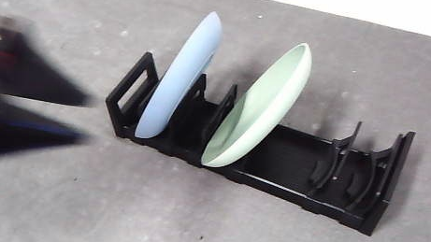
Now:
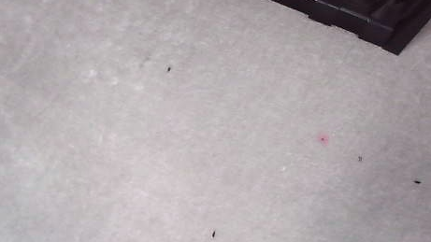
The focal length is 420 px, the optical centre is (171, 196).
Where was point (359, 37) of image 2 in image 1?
[339, 223]
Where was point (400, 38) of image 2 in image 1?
[368, 224]
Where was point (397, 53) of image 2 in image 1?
[369, 235]
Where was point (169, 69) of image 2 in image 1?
[201, 238]
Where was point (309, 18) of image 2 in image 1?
[302, 208]
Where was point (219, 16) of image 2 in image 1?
[237, 204]
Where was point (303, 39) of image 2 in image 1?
[298, 222]
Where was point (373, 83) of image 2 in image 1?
out of view
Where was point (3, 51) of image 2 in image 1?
[84, 221]
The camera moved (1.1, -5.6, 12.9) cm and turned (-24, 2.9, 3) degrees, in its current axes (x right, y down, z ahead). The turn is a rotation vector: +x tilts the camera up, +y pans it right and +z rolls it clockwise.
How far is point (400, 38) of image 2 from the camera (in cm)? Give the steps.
Same point in image 1: (368, 224)
Lens distortion: small
With the camera's turn undone = (368, 224) rotated by (24, -2.9, -3) degrees = (351, 32)
Parallax in x = 351 − 400 = -49 px
Pixels from centre = 351 − 171 = 180 px
Depth = (focal length × move right − pixels from centre × move ahead) / parallax = (420 × 1.1 − 180 × 12.9) / (-49) = (462 − 2322) / (-49) = -1860 / (-49) = 38.0 cm
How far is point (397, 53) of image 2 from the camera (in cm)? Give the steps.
Same point in image 1: (369, 235)
Lens distortion: small
With the camera's turn undone = (369, 235) rotated by (24, -2.9, -3) degrees = (351, 45)
Parallax in x = 351 − 397 = -46 px
Pixels from centre = 351 − 171 = 180 px
Depth = (focal length × move right − pixels from centre × move ahead) / parallax = (420 × 1.1 − 180 × 12.9) / (-46) = (462 − 2322) / (-46) = -1860 / (-46) = 40.4 cm
